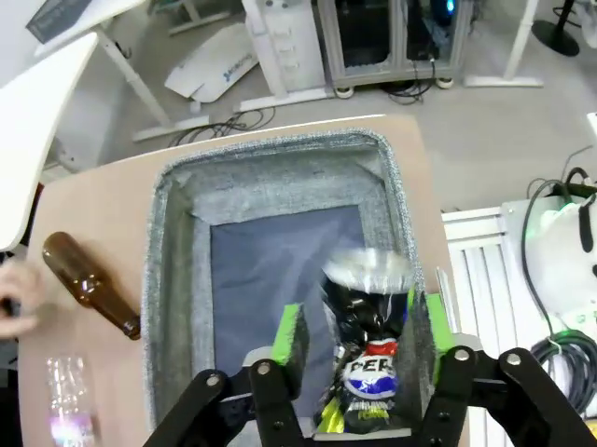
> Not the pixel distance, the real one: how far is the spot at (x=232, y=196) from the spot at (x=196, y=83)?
About 150.8 centimetres.
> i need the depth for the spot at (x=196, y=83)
I'd estimate 159.5 centimetres.
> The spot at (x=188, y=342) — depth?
Somewhere near 31.6 centimetres.
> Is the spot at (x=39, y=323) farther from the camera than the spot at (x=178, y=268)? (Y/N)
Y
